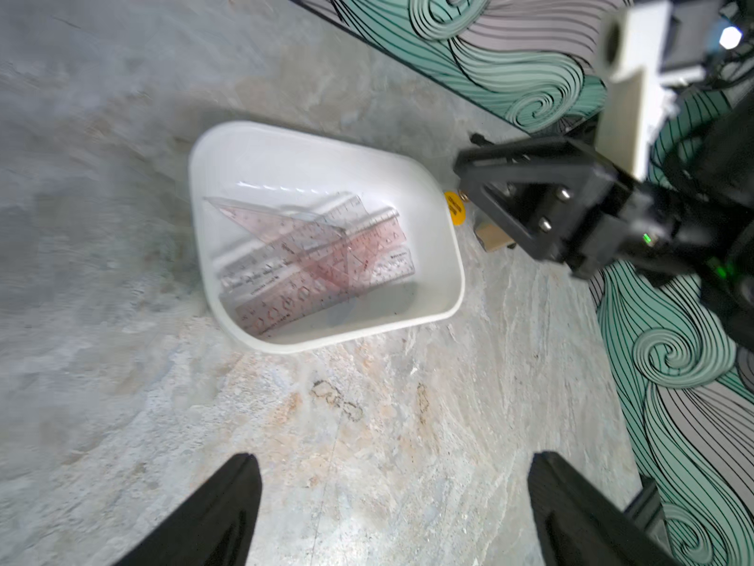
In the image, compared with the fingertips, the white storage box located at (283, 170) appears higher.
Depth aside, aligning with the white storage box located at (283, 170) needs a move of 102 millimetres left and 47 millimetres up.
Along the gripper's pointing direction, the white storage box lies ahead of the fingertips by 242 millimetres.
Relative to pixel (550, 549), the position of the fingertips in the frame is higher.
